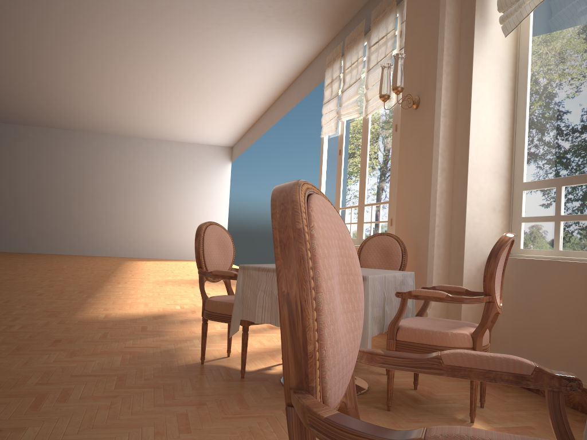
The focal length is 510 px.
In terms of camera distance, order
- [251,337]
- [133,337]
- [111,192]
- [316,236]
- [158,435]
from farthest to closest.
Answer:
[111,192] > [251,337] > [133,337] > [158,435] > [316,236]

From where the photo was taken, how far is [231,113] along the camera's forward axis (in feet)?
42.6

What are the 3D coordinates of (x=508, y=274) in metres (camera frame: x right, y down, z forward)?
(1.41, 0.32, 3.33)

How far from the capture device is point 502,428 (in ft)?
7.87

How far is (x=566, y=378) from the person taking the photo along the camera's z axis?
37.3 inches

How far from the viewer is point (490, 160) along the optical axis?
139 inches

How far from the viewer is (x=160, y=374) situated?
2978mm

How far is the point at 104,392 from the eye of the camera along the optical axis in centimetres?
260

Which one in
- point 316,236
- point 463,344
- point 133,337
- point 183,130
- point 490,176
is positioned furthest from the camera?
point 183,130

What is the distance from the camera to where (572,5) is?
3.15m

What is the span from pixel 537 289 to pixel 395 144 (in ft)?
8.66

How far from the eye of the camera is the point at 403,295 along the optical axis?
8.32 ft

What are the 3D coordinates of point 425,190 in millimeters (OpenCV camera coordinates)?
(969, -262, 3728)

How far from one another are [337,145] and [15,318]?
14.7 ft

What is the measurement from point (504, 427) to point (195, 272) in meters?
9.54

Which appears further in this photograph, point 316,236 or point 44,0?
point 44,0

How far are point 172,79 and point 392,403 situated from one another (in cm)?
920

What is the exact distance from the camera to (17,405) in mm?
2339

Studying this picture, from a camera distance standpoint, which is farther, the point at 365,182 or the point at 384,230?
the point at 365,182

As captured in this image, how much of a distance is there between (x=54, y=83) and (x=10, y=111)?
3.97 metres

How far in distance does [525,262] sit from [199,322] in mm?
2984

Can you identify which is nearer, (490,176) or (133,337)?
(490,176)

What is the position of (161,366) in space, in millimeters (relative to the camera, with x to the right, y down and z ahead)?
(-825, 876, 3173)
